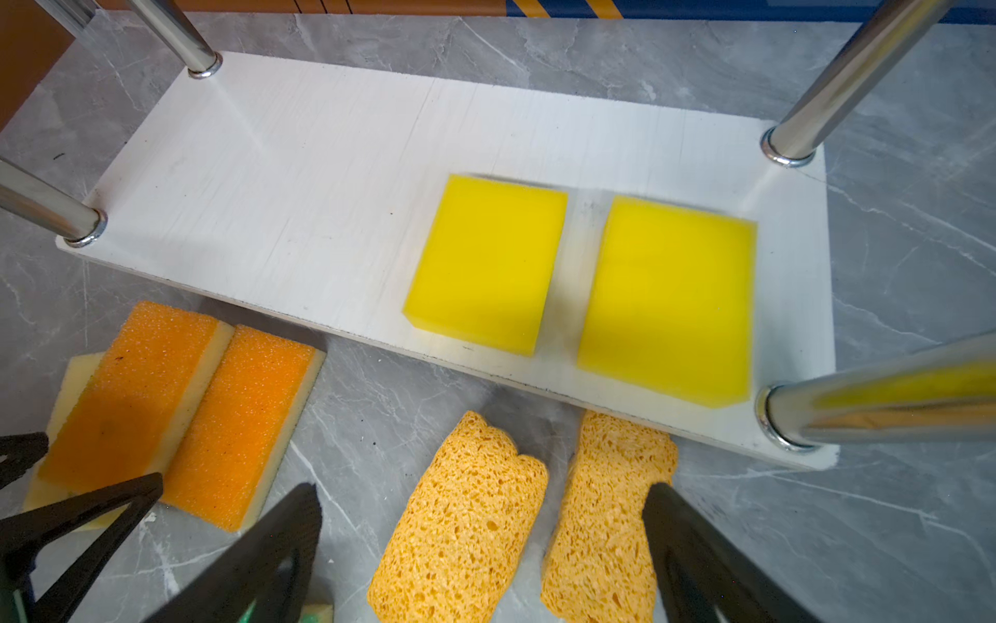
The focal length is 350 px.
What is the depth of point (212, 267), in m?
0.23
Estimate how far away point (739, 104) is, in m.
0.32
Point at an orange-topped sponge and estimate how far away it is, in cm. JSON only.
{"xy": [223, 470], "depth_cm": 23.1}
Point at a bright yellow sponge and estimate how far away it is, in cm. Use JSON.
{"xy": [485, 267], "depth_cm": 18.3}
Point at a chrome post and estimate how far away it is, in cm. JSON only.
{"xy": [883, 40], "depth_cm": 15.8}
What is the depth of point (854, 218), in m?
0.27
